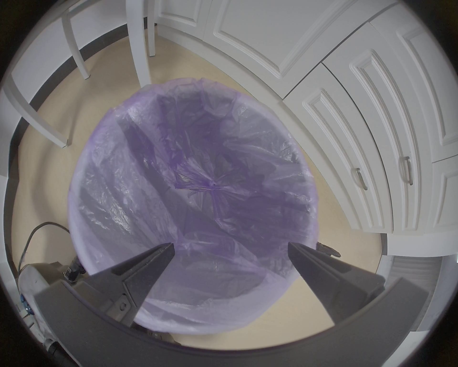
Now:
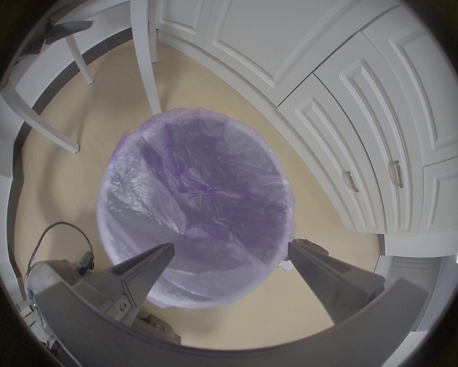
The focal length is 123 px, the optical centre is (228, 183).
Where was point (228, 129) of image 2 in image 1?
[237, 106]
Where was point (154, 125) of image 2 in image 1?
[143, 97]
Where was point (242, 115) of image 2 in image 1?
hidden
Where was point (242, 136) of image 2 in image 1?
[255, 116]
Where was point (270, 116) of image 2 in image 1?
[275, 110]
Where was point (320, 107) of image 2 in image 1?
[330, 99]
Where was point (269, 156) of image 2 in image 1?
[288, 141]
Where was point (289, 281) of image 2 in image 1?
[295, 285]
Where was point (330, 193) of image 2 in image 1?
[337, 192]
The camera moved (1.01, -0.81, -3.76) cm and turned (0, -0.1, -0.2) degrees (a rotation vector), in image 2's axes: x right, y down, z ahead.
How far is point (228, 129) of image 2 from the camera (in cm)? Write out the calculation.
In image 1: (237, 106)
Lens distortion: too large to triangulate
Estimated depth ≈ 14.8 cm
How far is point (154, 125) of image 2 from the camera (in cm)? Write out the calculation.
In image 1: (143, 97)
Lens distortion: too large to triangulate
Estimated depth ≈ 11.6 cm
